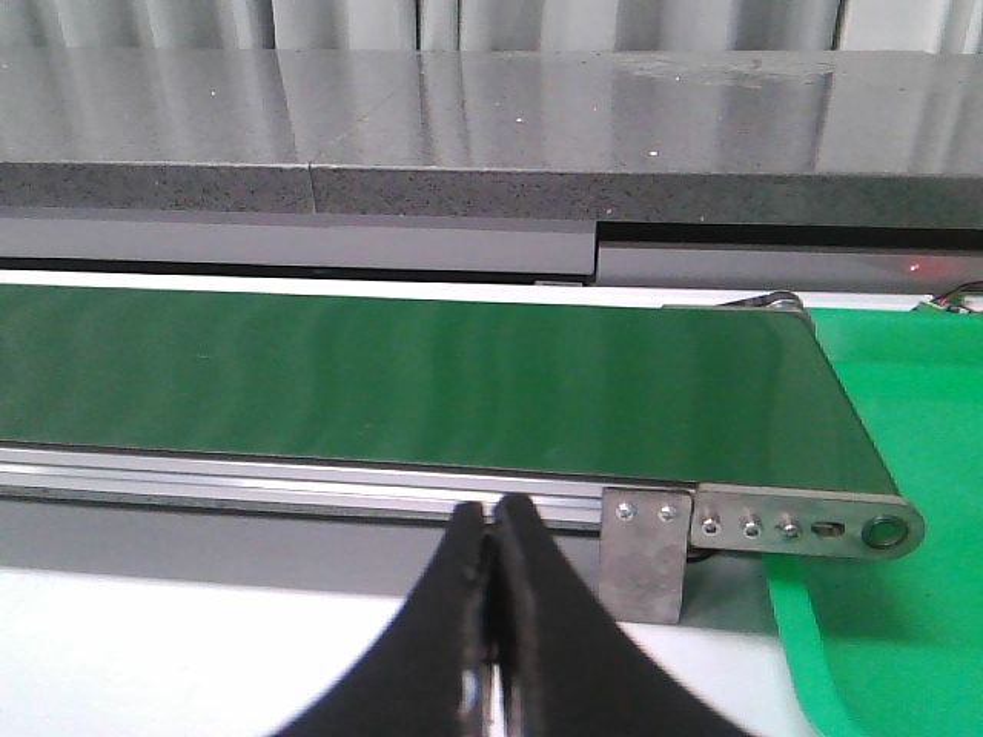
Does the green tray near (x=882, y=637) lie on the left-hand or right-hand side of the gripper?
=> right
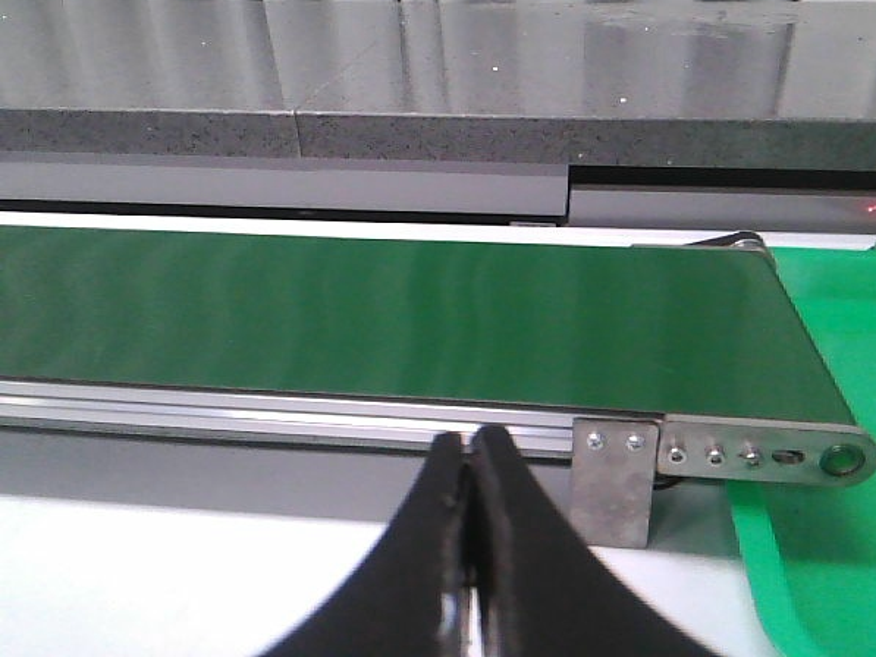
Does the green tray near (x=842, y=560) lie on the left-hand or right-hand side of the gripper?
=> right
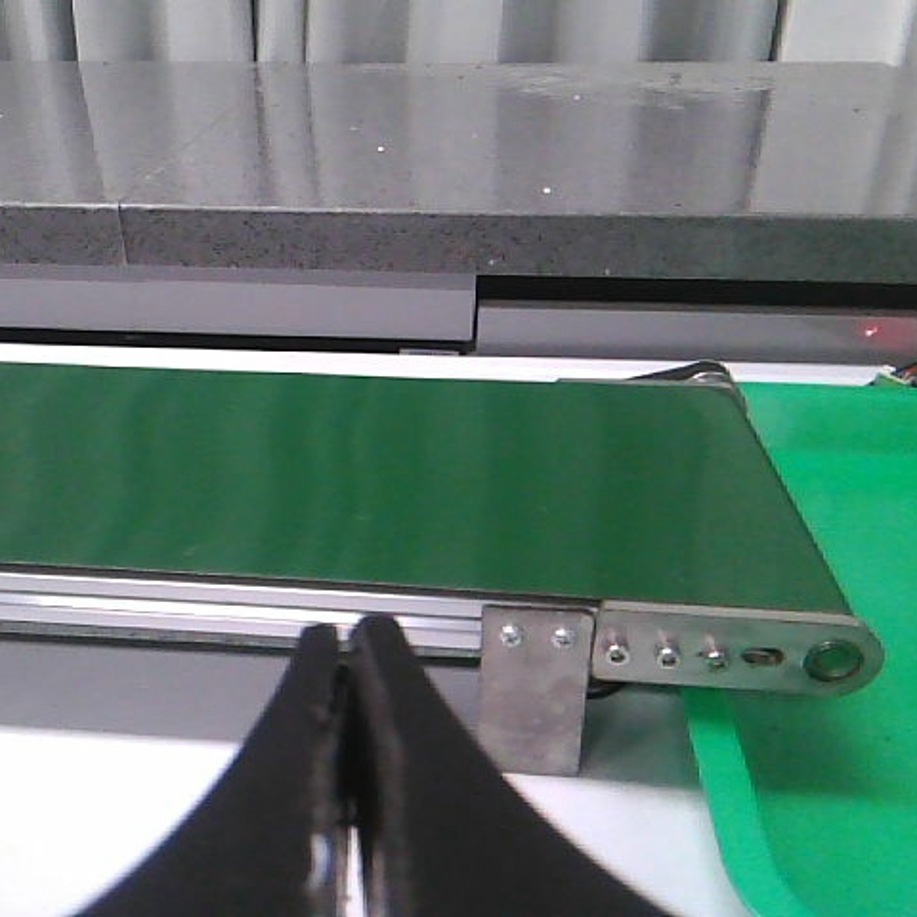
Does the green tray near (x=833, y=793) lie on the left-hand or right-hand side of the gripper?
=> right
